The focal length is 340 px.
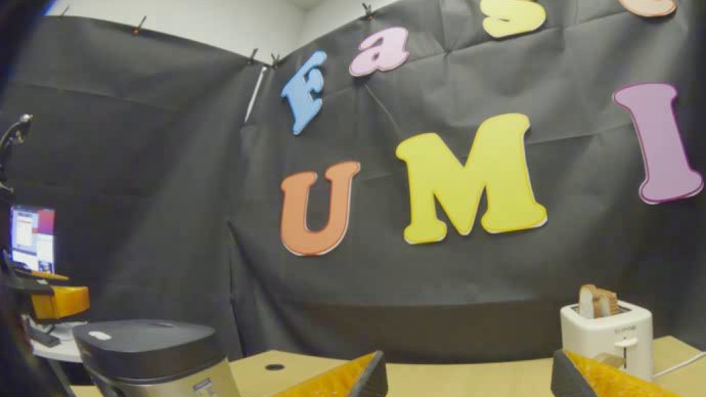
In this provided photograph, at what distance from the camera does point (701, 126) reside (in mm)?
407

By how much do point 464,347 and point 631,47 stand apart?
0.953m

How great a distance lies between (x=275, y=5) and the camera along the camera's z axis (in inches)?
89.20

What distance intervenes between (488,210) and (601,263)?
0.282 meters

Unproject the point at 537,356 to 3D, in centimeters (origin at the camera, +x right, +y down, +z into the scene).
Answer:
(38.3, 39.5, 57.5)

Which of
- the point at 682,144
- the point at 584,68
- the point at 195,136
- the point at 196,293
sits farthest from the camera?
the point at 195,136

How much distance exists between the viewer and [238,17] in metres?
2.006

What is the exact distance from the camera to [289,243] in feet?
3.643

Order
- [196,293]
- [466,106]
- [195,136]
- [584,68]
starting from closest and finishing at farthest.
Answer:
[584,68] < [466,106] < [196,293] < [195,136]

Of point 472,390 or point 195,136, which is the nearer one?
point 472,390

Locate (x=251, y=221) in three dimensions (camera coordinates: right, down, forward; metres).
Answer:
(-0.404, 0.088, 1.270)

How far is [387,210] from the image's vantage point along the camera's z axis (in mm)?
889

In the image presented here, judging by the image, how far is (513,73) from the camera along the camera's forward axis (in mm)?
751

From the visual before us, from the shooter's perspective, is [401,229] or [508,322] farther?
[401,229]

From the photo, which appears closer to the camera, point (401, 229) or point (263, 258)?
point (401, 229)

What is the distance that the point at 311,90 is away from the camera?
129.5 cm

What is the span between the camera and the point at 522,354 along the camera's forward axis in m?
0.596

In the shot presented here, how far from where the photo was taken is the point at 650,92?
49.4 cm

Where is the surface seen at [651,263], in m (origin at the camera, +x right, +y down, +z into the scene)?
(0.578, 0.136, 0.457)

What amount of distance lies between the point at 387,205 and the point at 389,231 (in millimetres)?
82

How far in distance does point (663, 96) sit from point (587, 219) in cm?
38.5

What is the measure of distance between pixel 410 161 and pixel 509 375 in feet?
2.099

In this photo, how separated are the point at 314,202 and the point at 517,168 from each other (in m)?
0.637
